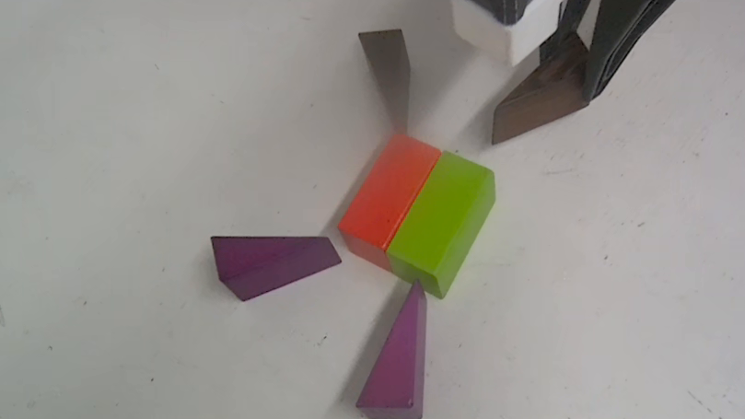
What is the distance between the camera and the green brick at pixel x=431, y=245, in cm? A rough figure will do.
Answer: 30 cm
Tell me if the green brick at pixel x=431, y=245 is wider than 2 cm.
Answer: yes
